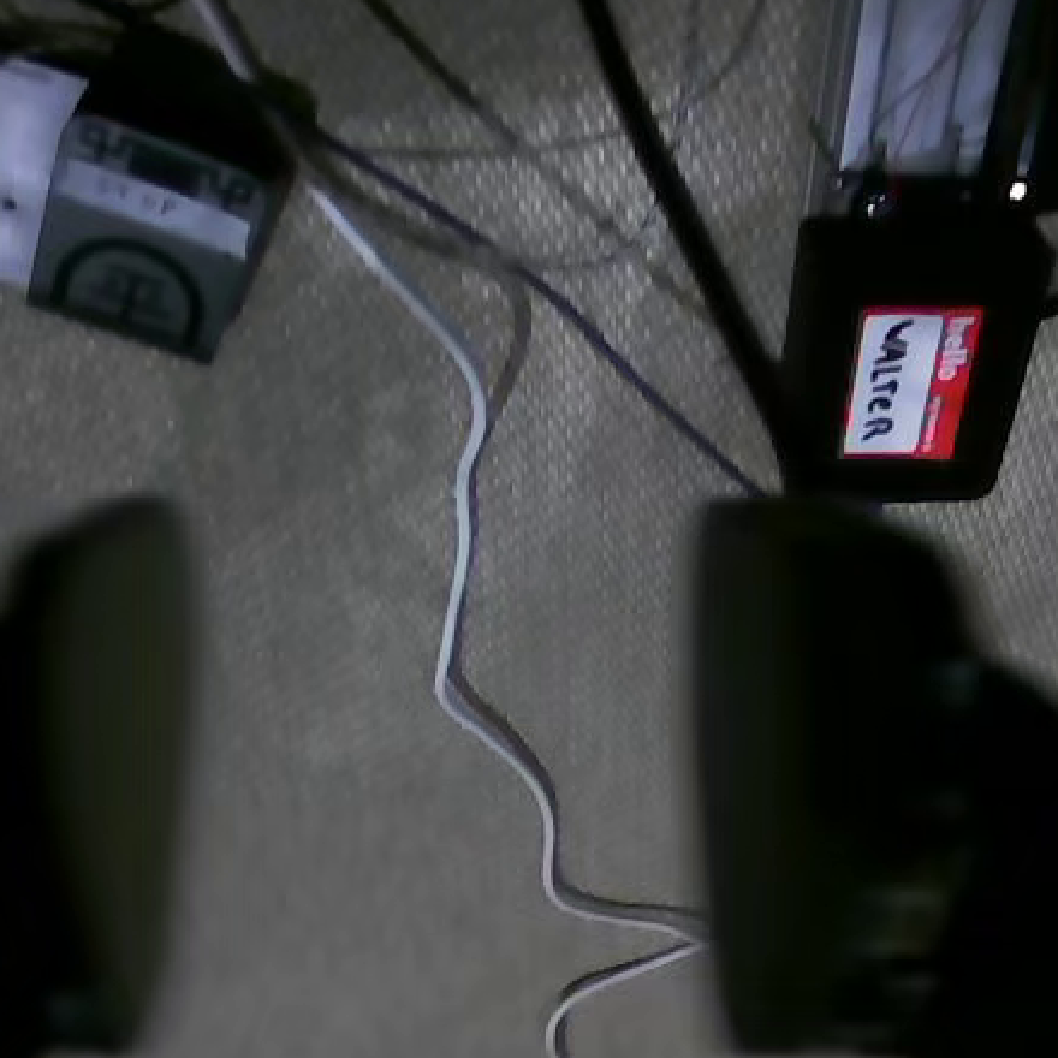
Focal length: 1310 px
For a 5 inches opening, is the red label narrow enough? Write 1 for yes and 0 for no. 1
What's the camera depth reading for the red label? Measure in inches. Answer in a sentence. From the look of it, the red label is 22.3 inches from the camera.
